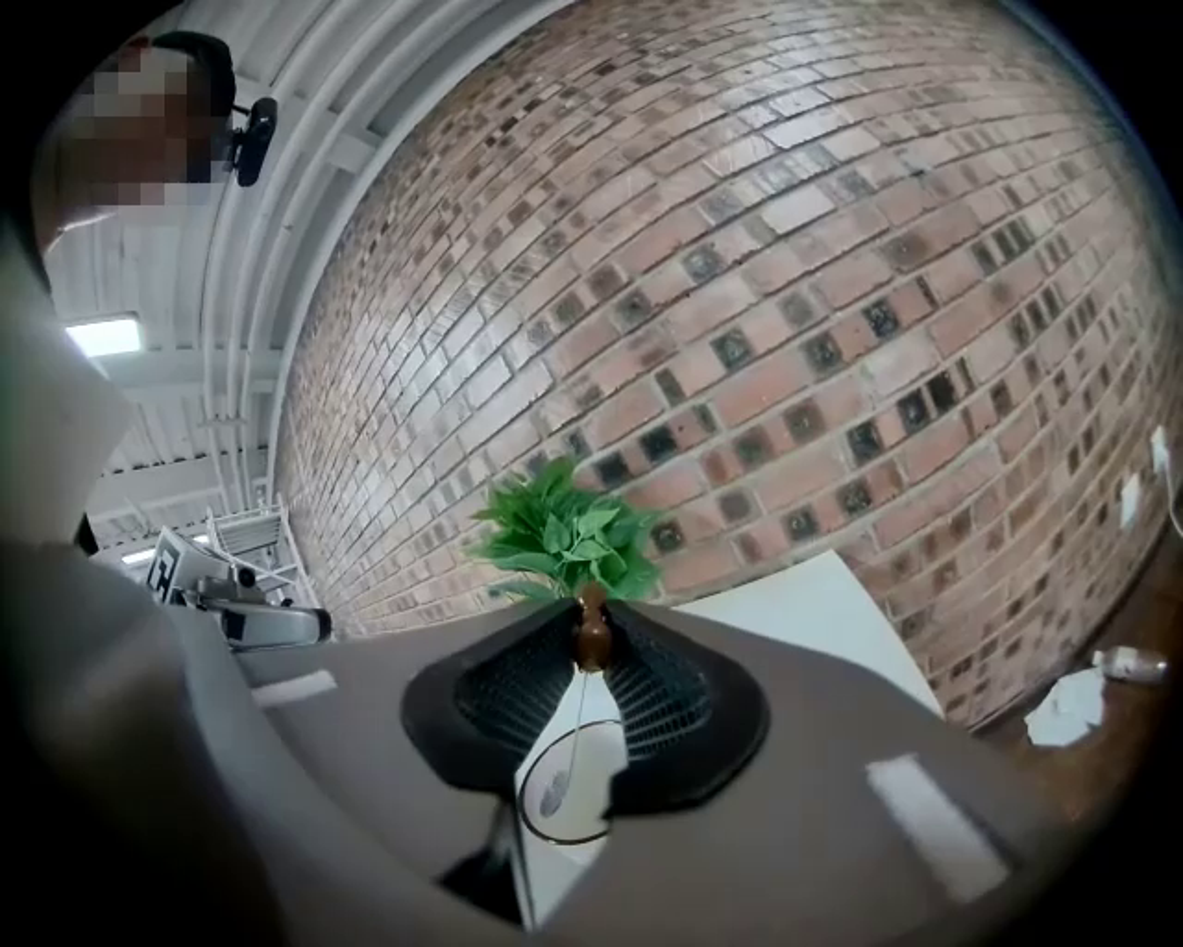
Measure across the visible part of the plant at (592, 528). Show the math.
Real size ≈ 16.8 cm
Edges: (498, 528), (647, 528)
Size in pixels = 647 − 498 = 149 px
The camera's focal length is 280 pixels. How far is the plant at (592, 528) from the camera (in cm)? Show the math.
Depth = focal length × real size / size in pixels = 280 × 16.8 / 149 = 31.6 cm
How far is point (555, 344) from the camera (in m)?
0.40
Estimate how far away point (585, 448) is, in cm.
41.0
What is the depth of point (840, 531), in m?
0.28
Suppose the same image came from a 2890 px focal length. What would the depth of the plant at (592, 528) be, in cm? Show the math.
Depth = focal length × real size / size in pixels = 2890 × 16.8 / 149 = 325.9 cm
